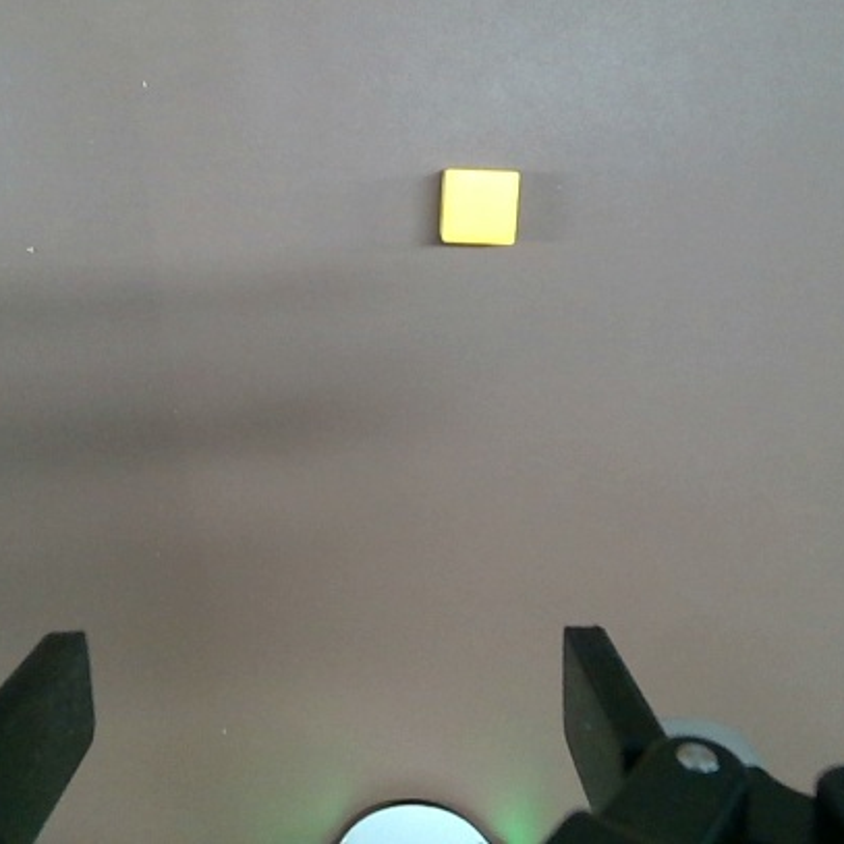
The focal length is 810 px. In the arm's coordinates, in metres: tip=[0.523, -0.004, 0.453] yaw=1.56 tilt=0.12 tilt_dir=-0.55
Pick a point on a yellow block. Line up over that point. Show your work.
Yellow block: at (480, 200)
Spot straight below the gripper: (398, 297)
Offset right in the image: about 0.057 m
Offset up in the image: about 0.074 m
Image right, in the arm's axes = (cos(yaw), sin(yaw)) = (cos(1.56), sin(1.56)) = (0.011, 1.000)
Image up, in the arm's axes = (-sin(yaw), cos(yaw)) = (-1.000, 0.011)
Move = offset right * image right + offset up * image up = 0.057 * (0.011, 1.000) + 0.074 * (-1.000, 0.011) = (-0.073, 0.058) m
Goal = tip + move = (0.523, -0.004) + (-0.073, 0.058) = (0.450, 0.054) m
Length of the move = sqrt((-0.073)^2 + 0.058^2) = 0.093 m
Lined up to begin with (within 0.02 m)? 0.093 >= 0.02, so no
